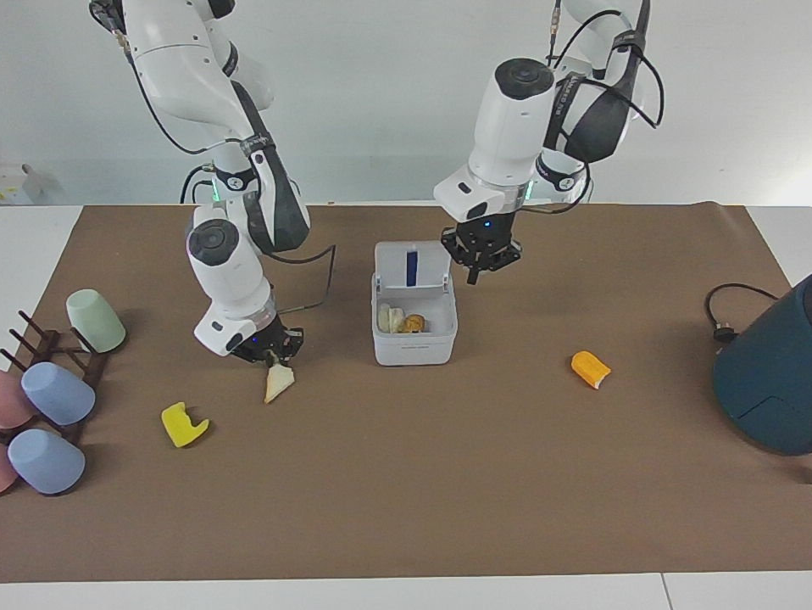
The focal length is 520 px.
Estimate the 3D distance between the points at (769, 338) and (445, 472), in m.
0.565
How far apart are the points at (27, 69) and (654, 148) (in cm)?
210.6
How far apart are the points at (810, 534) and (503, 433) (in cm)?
50.1
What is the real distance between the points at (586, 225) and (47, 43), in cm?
160.4
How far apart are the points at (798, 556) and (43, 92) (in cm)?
220.3
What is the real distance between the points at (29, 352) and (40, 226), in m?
0.354
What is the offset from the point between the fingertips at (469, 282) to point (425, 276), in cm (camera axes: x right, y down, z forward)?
-7.0, -1.5, 9.4
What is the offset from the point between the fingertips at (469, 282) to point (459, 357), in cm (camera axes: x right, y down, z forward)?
-0.2, 14.0, 13.2
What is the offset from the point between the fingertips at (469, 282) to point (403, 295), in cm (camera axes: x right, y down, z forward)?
-11.0, 1.9, 17.0
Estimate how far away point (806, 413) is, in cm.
80.0
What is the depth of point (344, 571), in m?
0.785
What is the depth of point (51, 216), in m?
1.202
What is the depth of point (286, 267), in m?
1.132
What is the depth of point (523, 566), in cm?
79.1
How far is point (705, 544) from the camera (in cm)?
81.9
